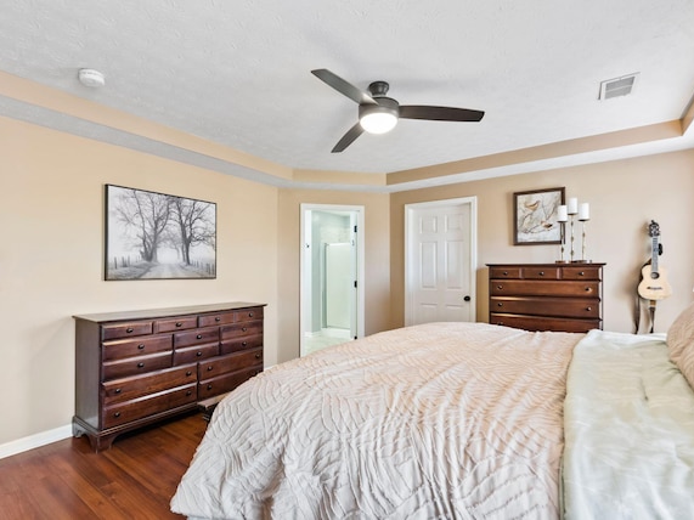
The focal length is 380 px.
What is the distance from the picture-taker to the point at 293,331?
4728 mm

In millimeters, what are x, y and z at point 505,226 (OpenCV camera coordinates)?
(1740, -370, 4273)

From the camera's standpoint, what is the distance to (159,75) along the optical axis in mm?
2277

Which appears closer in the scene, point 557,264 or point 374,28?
point 374,28

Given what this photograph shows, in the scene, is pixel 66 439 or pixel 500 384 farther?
pixel 66 439

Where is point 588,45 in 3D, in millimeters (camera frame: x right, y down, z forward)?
(1280, -1139, 2071)

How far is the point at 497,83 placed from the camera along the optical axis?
2.46 meters

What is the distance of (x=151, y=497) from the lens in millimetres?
1967

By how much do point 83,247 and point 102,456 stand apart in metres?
1.50

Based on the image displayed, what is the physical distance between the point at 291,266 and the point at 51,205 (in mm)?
2564

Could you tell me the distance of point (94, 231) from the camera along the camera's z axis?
2874 millimetres

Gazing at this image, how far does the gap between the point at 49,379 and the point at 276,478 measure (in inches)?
91.8

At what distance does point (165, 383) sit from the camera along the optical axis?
2.82m

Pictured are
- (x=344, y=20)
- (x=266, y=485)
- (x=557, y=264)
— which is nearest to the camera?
(x=266, y=485)

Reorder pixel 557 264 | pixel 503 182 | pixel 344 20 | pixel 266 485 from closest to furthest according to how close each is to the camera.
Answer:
pixel 266 485
pixel 344 20
pixel 557 264
pixel 503 182

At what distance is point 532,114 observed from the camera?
2.95 metres

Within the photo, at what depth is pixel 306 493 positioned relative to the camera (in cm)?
116

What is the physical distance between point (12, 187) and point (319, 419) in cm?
266

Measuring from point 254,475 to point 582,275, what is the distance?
3221mm

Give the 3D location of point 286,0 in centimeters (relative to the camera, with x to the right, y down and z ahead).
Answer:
(-27, -116, 169)

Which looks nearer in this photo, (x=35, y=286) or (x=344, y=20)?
(x=344, y=20)

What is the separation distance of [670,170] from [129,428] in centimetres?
487

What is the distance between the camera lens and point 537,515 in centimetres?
87
